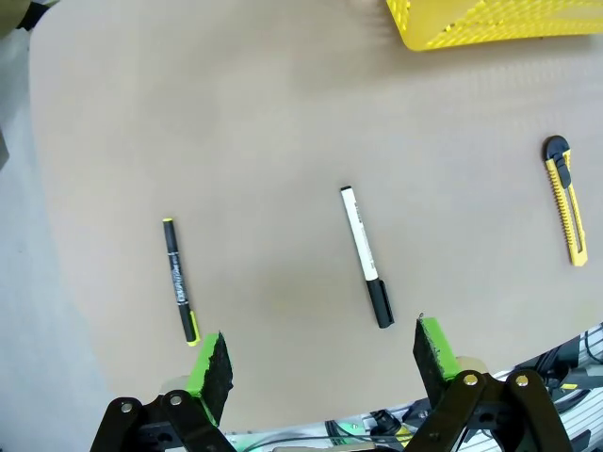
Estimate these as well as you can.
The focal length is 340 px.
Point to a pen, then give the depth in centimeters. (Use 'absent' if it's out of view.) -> 180,281, 32.4 centimeters
